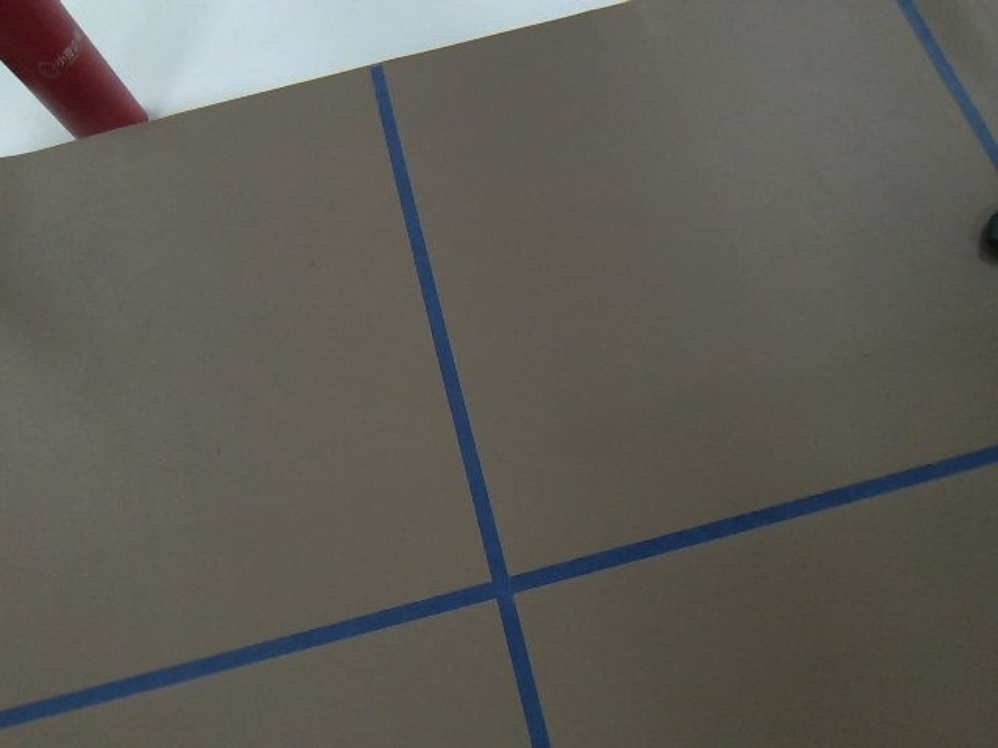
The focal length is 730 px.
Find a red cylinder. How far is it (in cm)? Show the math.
Pixel: (69, 63)
Endpoints: (33, 92), (93, 45)
Apparent size = √((93 - 33)² + (92 - 45)²) = 76 px
Actual size ≈ 5.3 cm
Depth = focal length · actual size / apparent size = 730 · 5.3 / 76 = 50.9 cm
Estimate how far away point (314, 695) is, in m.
0.410
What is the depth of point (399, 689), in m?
0.409
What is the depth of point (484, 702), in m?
0.404
